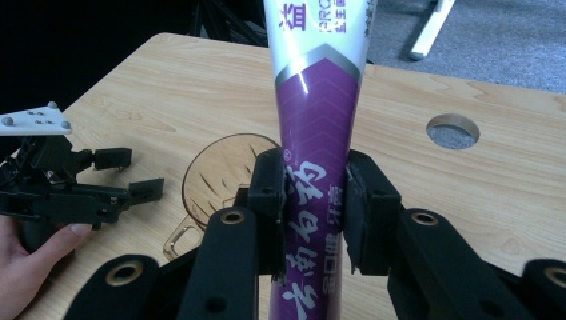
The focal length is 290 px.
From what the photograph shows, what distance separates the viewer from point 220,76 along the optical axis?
0.442 meters

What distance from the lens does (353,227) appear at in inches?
3.35

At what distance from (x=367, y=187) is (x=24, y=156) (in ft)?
0.933

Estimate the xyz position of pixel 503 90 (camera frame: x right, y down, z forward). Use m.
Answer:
(0.249, -0.079, 0.322)

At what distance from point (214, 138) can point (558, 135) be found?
364 millimetres

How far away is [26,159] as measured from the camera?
0.237m

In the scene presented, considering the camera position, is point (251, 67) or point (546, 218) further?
point (251, 67)

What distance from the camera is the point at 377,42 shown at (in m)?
1.392

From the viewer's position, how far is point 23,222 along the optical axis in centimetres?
26.9

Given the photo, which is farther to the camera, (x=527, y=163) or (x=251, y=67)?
(x=251, y=67)

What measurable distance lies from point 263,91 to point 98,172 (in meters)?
0.241

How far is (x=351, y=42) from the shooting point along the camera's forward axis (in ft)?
0.263

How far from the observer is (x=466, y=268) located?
0.181 feet

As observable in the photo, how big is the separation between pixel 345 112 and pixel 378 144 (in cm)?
24.3

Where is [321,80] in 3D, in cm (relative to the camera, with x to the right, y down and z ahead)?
(1.1, -2.3, 8.2)

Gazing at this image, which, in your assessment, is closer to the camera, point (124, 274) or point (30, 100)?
point (124, 274)

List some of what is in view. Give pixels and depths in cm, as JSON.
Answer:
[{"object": "tube", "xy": [314, 166], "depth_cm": 8.7}]

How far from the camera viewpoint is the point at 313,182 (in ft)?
0.287
